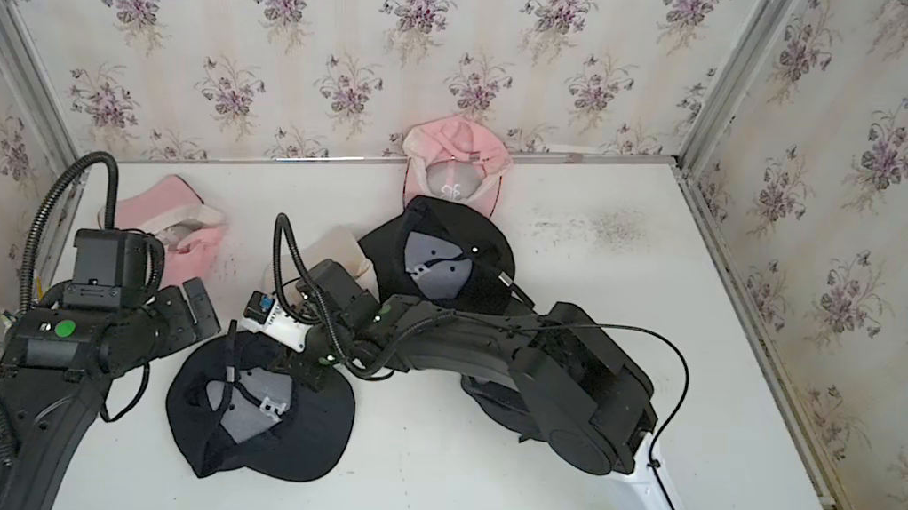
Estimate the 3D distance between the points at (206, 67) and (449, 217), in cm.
49.6
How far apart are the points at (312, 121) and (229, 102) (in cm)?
15.6
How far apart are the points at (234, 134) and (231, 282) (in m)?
0.31
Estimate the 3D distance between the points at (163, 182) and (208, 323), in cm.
54.7
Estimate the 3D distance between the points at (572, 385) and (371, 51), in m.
0.74
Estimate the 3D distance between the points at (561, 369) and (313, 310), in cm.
30.5
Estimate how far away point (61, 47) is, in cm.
108.3
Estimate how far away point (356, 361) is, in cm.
73.7
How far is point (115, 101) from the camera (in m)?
1.18
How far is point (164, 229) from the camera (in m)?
1.13
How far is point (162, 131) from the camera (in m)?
1.23
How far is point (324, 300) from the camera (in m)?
0.76
